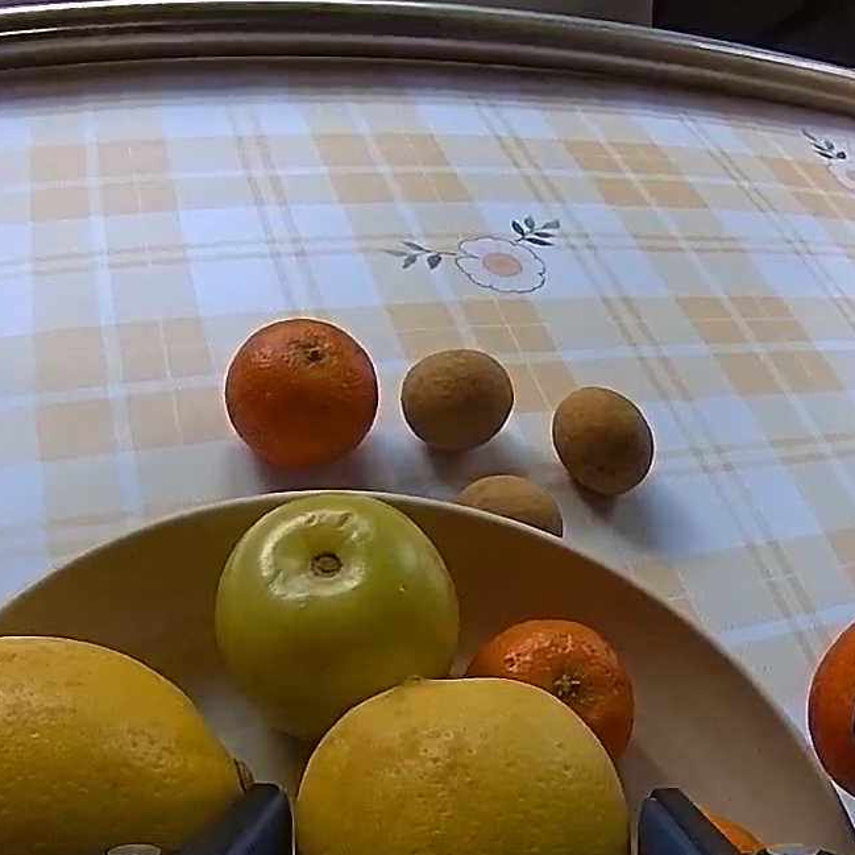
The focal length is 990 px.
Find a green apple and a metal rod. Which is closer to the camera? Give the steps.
Green apple: pixel (335, 606), depth: about 17.3 cm
Metal rod: pixel (282, 20), depth: about 36.3 cm
Compare the depths: 17.3 < 36.3
Answer: green apple
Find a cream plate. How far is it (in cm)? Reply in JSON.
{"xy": [718, 669], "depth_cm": 20.9}
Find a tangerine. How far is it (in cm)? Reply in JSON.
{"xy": [843, 701], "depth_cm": 16.5}
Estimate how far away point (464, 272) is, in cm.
31.1
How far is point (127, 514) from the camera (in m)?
0.227
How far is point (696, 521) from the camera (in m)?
0.270
